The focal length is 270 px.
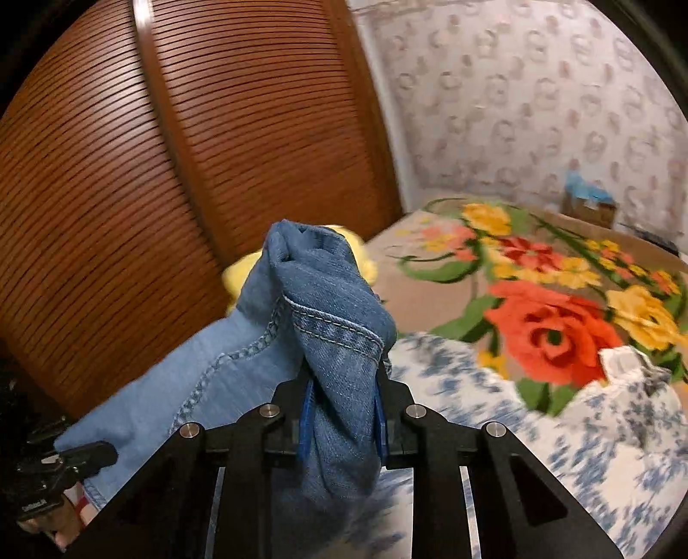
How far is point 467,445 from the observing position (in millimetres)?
65

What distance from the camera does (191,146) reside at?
48.5 cm

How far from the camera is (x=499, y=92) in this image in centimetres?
102.5

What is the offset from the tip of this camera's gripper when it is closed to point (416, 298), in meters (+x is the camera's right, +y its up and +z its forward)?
(0.179, 0.031, 0.479)

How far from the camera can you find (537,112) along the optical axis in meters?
0.951

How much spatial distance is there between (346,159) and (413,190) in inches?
49.49

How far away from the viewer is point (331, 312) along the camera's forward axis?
0.102 m

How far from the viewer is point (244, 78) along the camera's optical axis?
507mm

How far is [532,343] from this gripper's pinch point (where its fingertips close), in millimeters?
520

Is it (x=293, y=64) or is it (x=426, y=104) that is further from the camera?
(x=426, y=104)

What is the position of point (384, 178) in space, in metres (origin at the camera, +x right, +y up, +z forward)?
(0.186, 0.475, 1.015)

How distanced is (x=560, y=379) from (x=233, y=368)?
546 mm

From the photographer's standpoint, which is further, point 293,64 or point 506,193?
point 506,193

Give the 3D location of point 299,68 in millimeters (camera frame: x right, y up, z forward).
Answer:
(-117, 689, 603)

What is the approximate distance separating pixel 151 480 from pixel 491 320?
62.1cm

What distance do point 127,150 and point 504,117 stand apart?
176.5 cm

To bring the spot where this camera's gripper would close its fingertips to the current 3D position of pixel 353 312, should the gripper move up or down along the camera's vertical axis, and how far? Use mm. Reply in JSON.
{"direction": "up", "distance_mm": 30}

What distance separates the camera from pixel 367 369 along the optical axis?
0.095m

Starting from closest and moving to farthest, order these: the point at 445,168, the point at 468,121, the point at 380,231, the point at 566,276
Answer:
the point at 566,276 → the point at 380,231 → the point at 468,121 → the point at 445,168

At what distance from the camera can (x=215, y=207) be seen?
0.578 meters

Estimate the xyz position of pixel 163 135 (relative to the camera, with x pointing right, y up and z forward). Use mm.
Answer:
(-391, 357, 432)

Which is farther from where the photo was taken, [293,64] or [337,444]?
[293,64]

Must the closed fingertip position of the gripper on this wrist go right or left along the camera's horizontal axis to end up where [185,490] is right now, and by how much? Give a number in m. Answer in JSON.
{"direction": "left", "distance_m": 0.039}

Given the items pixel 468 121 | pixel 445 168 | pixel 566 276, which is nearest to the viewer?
pixel 566 276

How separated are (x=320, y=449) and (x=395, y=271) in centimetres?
64.0

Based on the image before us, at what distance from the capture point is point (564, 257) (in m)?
0.625

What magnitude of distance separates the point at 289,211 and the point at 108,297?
20.94 inches
